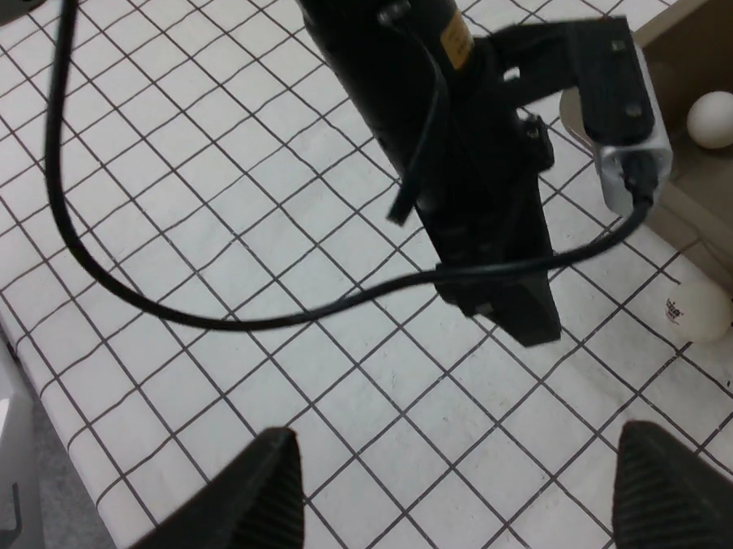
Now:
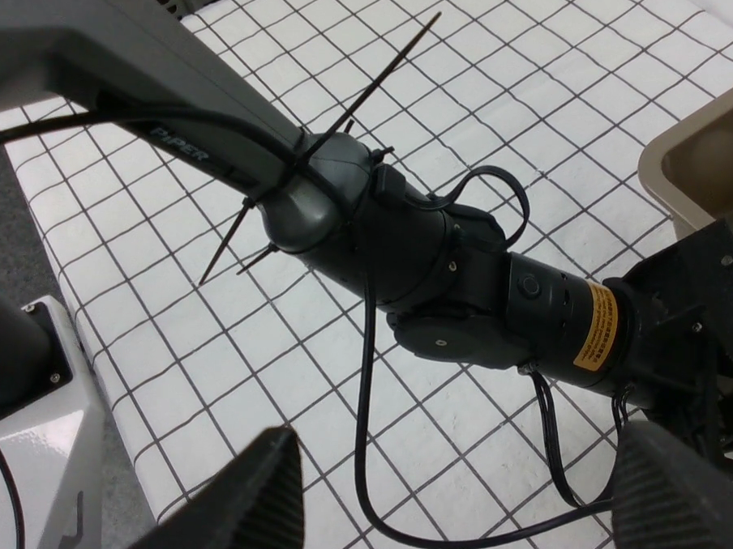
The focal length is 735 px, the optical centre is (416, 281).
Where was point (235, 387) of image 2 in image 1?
[166, 363]
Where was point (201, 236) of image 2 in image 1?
[119, 209]
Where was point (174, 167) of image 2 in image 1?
[86, 137]
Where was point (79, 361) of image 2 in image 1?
out of view
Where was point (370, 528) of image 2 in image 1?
[315, 493]
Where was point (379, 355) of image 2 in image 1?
[313, 319]
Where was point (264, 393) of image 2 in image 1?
[197, 367]
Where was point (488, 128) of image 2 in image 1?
hidden
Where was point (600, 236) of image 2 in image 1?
hidden
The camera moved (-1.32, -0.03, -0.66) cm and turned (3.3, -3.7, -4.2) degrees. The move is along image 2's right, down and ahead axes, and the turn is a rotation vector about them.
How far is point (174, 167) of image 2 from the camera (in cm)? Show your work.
In image 1: (86, 137)
Lens distortion: small
Without the rotation = (86, 137) rotated by (-3.3, 3.7, 4.2) degrees = (154, 162)
Shift in x = 154 - 174 = -20 px
Pixels from centre = 154 - 416 = -262 px
Depth = (focal length * move right - pixels from centre * move ahead) / shift = (735 * (-1.32) - (-262) * (-0.66)) / (-20) = (-970.2 - 172.92) / (-20) = -1143.12 / (-20) = 57.2 cm
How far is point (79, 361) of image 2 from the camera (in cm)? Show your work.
In image 1: out of view, so can't triangulate
Depth by eye: about 46.4 cm
